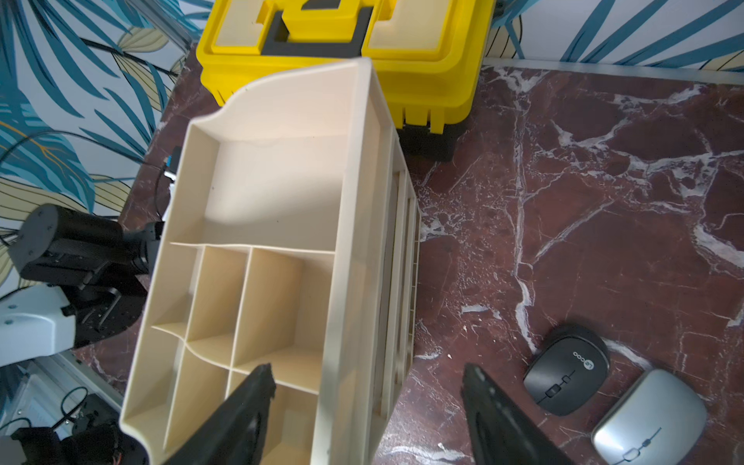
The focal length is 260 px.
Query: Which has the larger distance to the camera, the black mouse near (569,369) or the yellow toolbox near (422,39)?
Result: The black mouse, it's more distant.
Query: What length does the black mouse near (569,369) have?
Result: Maybe 9.9 centimeters.
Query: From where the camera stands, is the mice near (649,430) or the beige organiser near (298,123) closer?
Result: It's the beige organiser.
